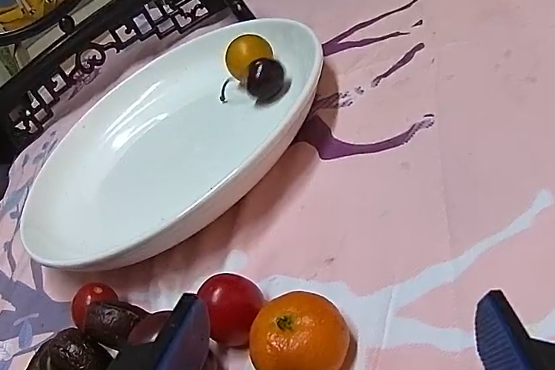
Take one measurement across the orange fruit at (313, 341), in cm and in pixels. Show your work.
Real span: about 3.7 cm
Edge pixels: (250, 327), (348, 350)
Span in the image = sqrt((348 - 250)^2 + (350 - 327)^2) = 101 px
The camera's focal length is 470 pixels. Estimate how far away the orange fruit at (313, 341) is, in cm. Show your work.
Distance = focal length * real span / span in the image = 470 * 3.7 / 101 = 17.2 cm
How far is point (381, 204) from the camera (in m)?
0.224
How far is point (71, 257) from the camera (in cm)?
27.1
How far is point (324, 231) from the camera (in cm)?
22.6
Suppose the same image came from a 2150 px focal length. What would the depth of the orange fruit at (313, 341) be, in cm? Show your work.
Distance = focal length * real span / span in the image = 2150 * 3.7 / 101 = 78.8 cm
